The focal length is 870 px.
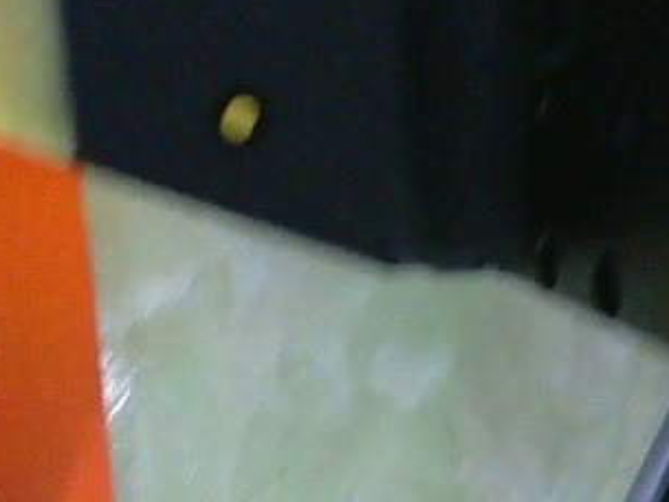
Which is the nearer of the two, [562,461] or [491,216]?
[491,216]

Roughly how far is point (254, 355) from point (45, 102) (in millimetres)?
79

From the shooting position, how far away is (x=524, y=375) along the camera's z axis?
21.7 cm

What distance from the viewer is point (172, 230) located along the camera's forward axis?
0.139 m

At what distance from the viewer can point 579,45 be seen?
8.6 cm

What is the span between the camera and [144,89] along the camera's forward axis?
0.081 metres

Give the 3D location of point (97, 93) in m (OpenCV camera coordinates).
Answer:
(-0.021, -0.014, 0.081)

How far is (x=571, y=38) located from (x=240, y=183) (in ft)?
0.118

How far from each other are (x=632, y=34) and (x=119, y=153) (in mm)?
47

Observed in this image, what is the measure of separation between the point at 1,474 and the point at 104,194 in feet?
0.139

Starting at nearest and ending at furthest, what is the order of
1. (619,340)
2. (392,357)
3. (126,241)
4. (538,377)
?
(126,241), (392,357), (538,377), (619,340)

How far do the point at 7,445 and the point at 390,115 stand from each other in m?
0.075

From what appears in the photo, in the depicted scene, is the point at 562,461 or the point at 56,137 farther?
the point at 562,461

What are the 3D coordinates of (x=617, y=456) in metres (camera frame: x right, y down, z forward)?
(0.088, 0.064, 0.257)

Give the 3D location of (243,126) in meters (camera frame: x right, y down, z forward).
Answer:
(-0.008, -0.011, 0.082)

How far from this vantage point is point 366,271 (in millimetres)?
172

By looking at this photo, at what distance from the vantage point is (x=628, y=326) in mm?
75

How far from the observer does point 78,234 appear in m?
0.128

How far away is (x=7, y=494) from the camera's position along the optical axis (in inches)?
4.74

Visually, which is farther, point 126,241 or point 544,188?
point 126,241

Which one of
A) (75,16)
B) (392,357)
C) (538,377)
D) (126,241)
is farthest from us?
(538,377)

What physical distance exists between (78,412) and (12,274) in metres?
0.023

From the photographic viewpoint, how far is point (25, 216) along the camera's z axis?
0.122 m
